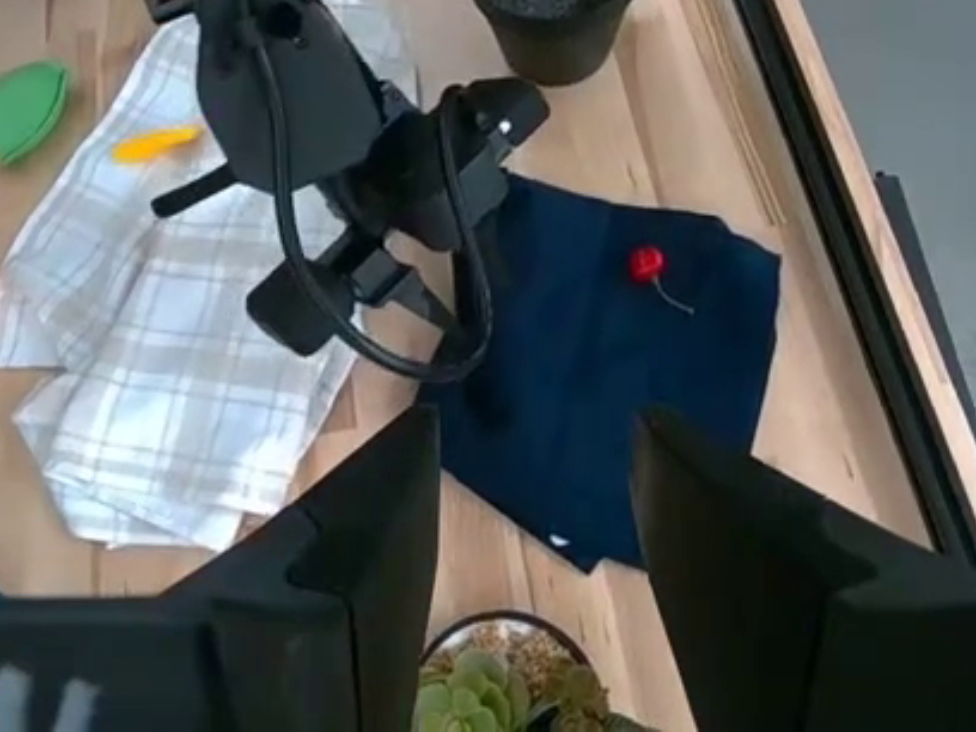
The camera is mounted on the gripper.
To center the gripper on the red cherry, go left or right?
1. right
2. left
1
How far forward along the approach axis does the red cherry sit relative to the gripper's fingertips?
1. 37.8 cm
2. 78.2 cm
1
